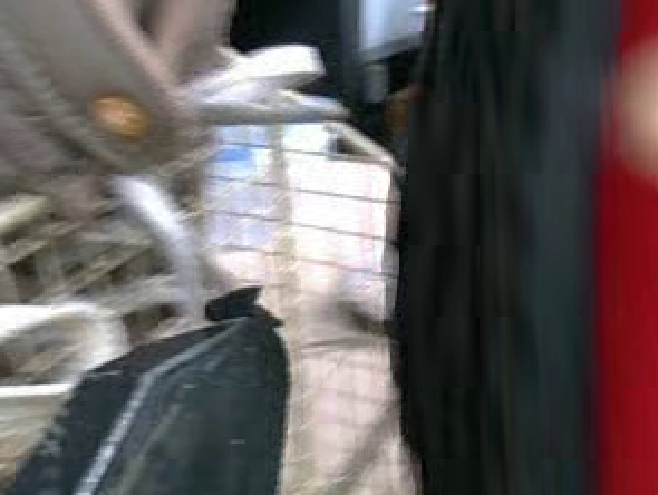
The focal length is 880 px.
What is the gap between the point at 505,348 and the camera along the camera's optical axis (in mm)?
85

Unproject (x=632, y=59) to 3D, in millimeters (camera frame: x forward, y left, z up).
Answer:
(82, -29, 18)

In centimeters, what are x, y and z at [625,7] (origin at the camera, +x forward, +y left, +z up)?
(8.1, -2.8, 2.3)

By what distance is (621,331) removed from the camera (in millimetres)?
86

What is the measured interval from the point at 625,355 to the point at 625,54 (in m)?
0.030

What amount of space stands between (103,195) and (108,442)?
12.7 centimetres

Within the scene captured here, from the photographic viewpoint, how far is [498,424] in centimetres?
8.8

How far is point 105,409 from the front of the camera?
2.86 inches

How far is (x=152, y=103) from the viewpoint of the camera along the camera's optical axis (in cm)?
18.4

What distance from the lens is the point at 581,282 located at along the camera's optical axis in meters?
0.084

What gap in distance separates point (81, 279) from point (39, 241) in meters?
0.012

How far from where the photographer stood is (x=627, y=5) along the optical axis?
81 millimetres

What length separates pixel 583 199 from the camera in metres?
0.083

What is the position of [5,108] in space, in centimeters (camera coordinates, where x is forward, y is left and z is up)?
(18.0, 6.0, 2.6)

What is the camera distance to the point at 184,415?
7.4cm
